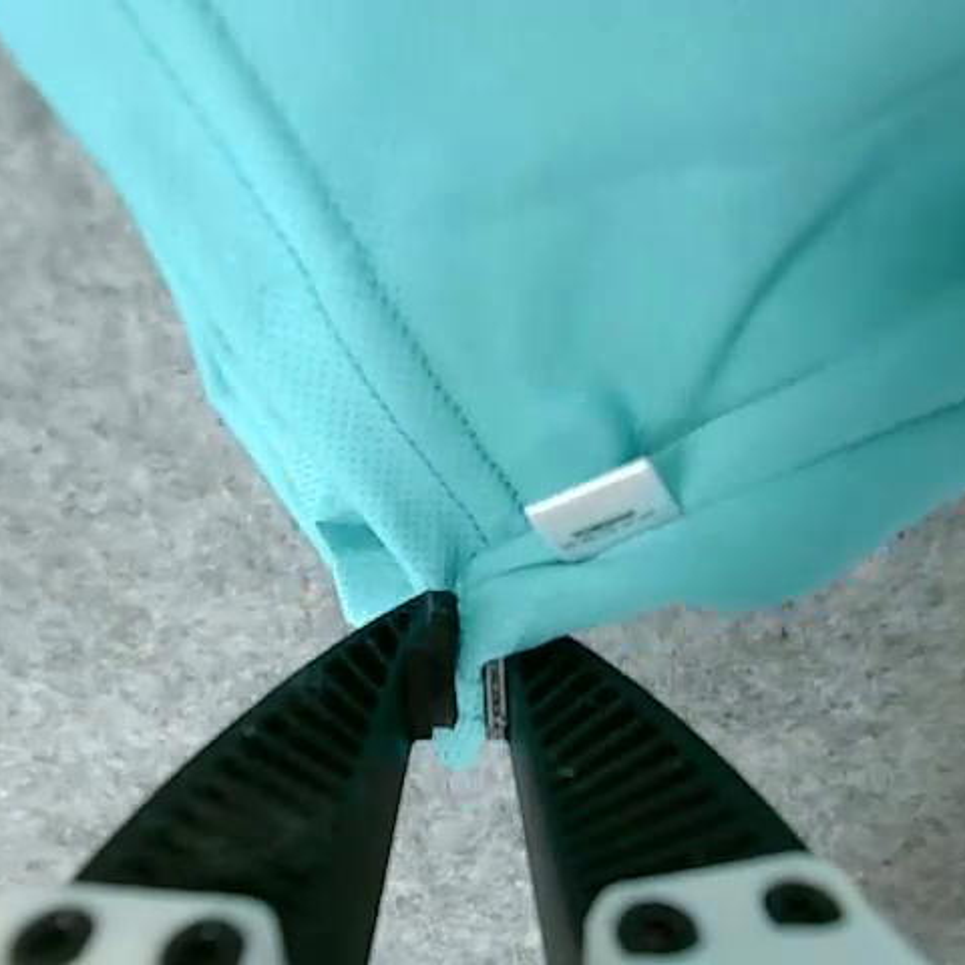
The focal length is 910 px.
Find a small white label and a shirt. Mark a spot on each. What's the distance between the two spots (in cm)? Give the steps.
Small white label: at (598, 509), depth: about 12.6 cm
Shirt: at (684, 264), depth: about 11.4 cm
Difference in the image plane: about 3.2 cm
Depth difference = 12.6 - 11.4 = 1.2 cm
Straight-line distance = sqrt(difference in the image plane^2 + depth difference^2) = sqrt(3.2^2 + 1.2^2) = 3.4 cm
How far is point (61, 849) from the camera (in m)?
0.172
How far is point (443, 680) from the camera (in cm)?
12.1
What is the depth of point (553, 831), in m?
0.089
